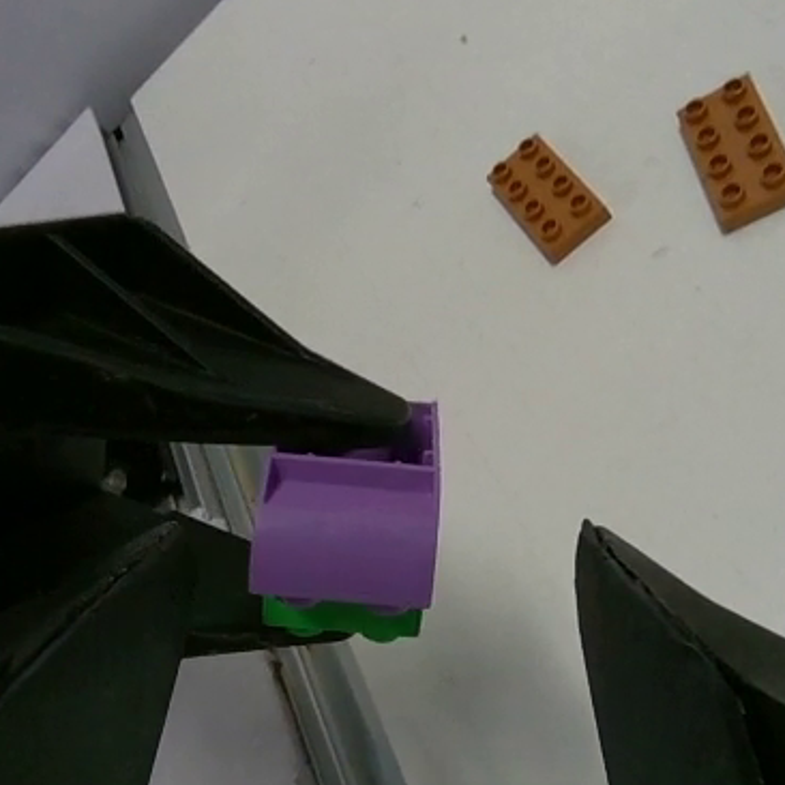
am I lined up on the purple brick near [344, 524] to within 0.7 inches yes
